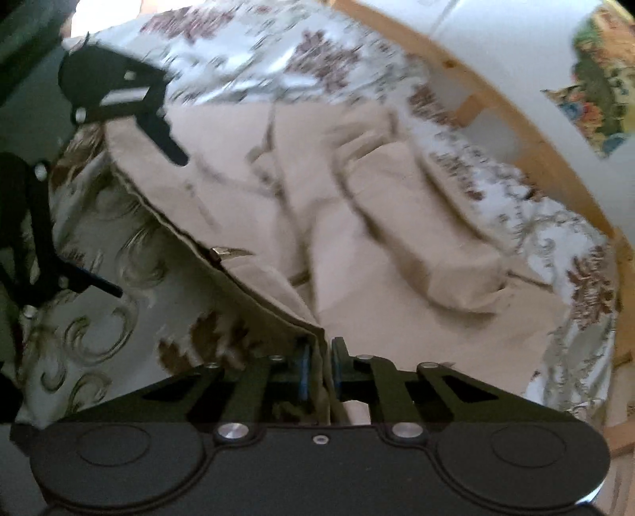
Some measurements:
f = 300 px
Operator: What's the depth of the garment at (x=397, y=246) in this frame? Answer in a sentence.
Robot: Measured from the camera, the garment at (x=397, y=246) is 33.0 centimetres away.
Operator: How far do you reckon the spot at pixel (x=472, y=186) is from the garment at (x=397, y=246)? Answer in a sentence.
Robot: distance from the spot at pixel (x=472, y=186) to the garment at (x=397, y=246) is roughly 27.7 centimetres
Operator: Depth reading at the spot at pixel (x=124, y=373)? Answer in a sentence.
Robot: Measured from the camera, the spot at pixel (x=124, y=373) is 16.9 centimetres away.
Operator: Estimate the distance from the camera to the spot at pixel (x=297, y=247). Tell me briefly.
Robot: The spot at pixel (x=297, y=247) sits 29.0 centimetres from the camera.
